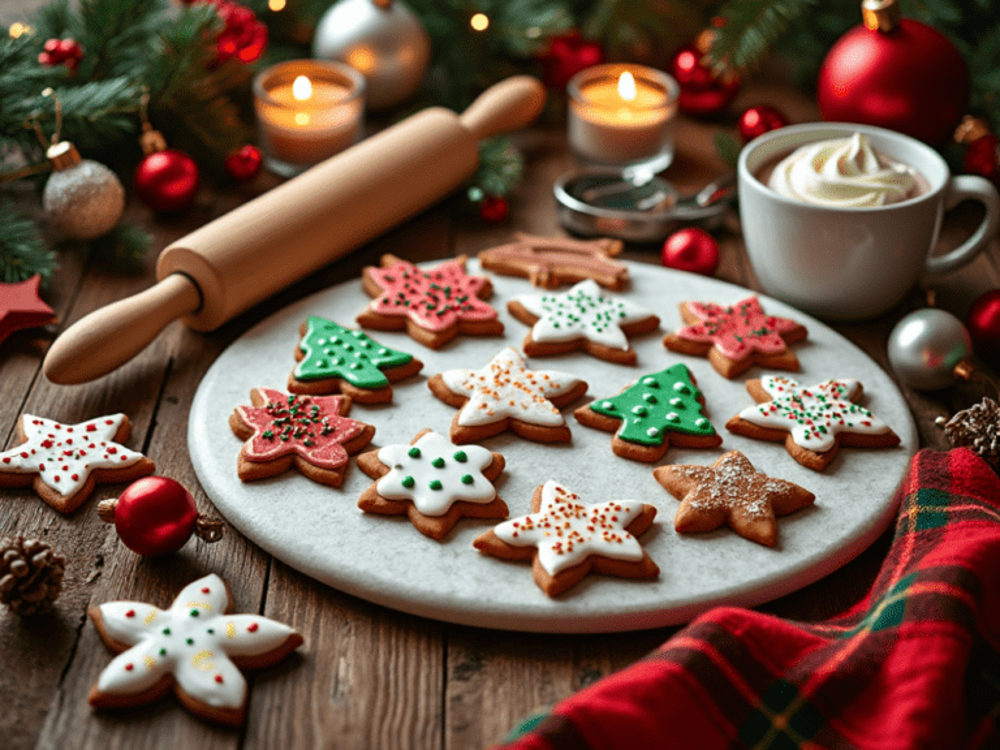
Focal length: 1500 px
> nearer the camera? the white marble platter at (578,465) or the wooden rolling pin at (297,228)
the white marble platter
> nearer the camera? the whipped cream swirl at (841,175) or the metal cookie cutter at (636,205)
the whipped cream swirl
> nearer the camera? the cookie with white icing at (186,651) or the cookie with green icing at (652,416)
the cookie with white icing
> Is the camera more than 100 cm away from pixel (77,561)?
nope
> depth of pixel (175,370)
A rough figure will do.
79 cm
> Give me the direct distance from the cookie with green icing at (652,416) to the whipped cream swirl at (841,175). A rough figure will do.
19 cm
